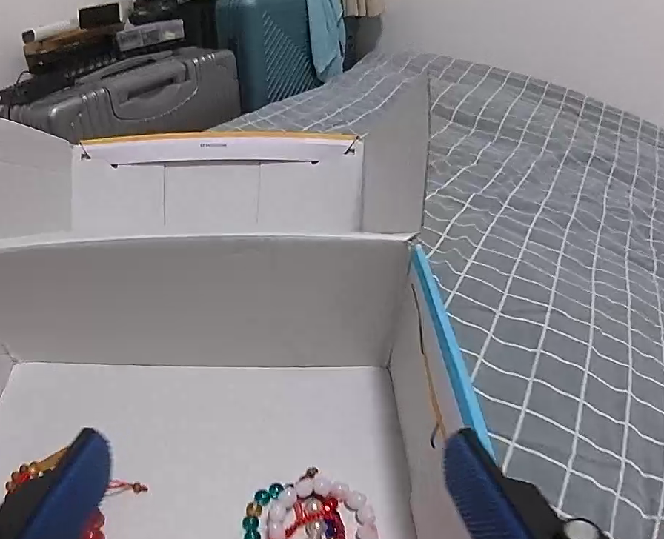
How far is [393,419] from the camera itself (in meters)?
0.318

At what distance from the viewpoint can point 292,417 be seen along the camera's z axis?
12.36 inches

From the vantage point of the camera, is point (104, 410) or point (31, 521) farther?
point (104, 410)

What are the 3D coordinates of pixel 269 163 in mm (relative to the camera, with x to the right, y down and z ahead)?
(-68, -120, 503)

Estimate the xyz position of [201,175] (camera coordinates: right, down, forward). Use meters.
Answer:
(-0.145, -0.109, 0.495)

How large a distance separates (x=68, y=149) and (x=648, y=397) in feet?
2.184

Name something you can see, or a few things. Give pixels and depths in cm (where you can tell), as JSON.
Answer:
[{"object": "pale pink bead bracelet", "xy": [319, 536]}, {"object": "open white box", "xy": [189, 299], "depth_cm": 30.5}, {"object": "grey checked bedspread", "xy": [641, 292], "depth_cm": 48.6}]

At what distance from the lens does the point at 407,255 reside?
0.297 metres

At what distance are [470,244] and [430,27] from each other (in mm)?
870

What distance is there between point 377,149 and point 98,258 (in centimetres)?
28.5

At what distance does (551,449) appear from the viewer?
294 mm

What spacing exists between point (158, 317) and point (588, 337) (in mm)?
391

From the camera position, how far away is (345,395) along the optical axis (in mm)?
334

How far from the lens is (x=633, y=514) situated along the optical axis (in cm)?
24.9

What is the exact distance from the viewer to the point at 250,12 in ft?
2.775

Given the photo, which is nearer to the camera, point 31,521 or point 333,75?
point 31,521

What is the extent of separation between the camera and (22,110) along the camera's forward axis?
0.612 meters

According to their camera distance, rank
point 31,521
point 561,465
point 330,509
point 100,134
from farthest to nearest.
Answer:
point 100,134, point 561,465, point 330,509, point 31,521
